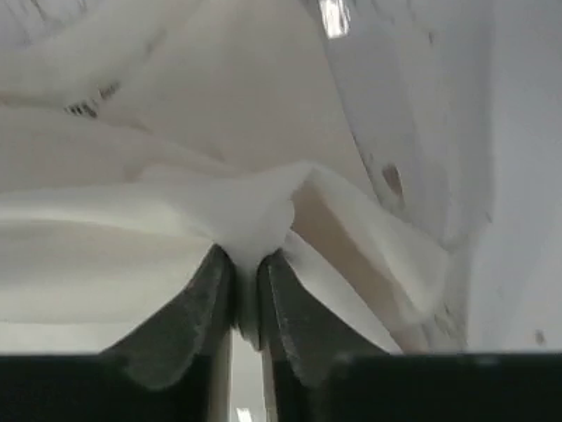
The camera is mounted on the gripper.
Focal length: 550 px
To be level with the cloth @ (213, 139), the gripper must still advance 10.6 cm.
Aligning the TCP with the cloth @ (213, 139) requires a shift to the left.
